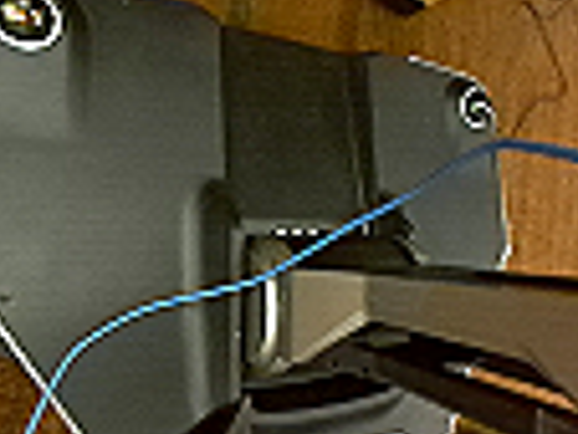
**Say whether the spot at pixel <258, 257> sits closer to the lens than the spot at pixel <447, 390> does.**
No.

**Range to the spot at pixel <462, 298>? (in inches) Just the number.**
9.0

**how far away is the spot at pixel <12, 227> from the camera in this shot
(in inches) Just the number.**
14.8

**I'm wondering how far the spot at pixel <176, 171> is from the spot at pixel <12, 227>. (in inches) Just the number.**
5.4

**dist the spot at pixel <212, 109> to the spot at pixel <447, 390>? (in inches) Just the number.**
13.2

